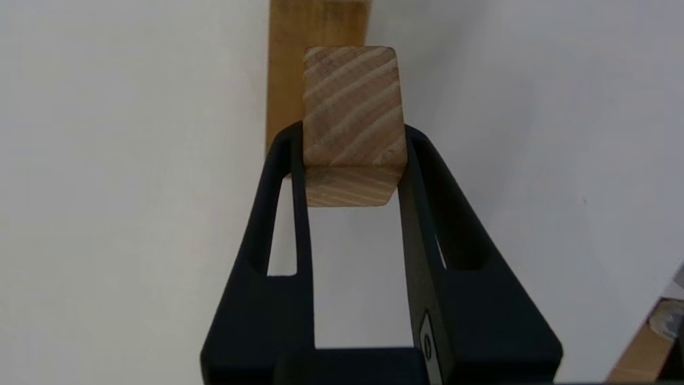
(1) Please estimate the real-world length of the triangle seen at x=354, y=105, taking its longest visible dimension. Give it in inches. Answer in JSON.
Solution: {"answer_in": 1.8}
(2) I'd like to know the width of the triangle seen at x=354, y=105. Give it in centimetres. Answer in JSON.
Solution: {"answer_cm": 2.5}
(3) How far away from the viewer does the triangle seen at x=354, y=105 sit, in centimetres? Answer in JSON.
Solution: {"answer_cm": 10.9}
